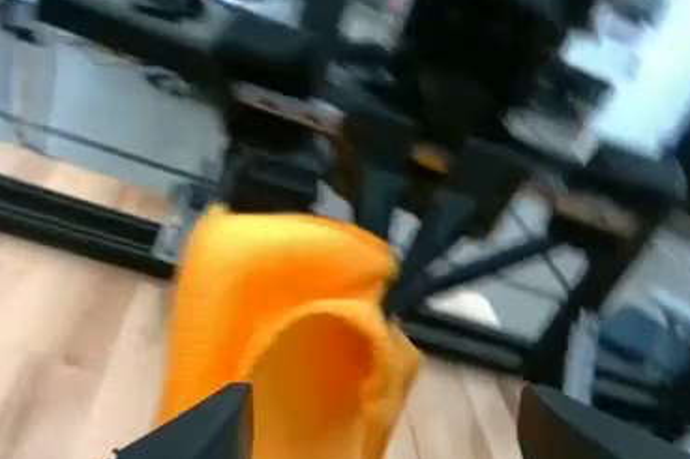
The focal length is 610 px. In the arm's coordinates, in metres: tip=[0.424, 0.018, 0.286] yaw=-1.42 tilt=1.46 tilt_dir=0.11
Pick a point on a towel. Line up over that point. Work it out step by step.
Towel: pixel (280, 325)
Going straight down, the gripper lands: below the picture
Offset right in the picture: about -0.016 m
Offset up in the picture: about 0.072 m
Picture right, in the arm's axes = (cos(yaw), sin(yaw)) = (cos(-1.42), sin(-1.42)) = (0.150, -0.989)
Picture up, in the arm's axes = (-sin(yaw), cos(yaw)) = (0.989, 0.150)
Move = offset right * picture right + offset up * picture up = -0.016 * (0.150, -0.989) + 0.072 * (0.989, 0.150) = (0.069, 0.027) m
Target = tip + move = (0.424, 0.018) + (0.069, 0.027) = (0.493, 0.045) m
Length of the move = sqrt(0.069^2 + 0.027^2) = 0.074 m
Already lined up (within 0.02 m)? 0.074 >= 0.02, so no
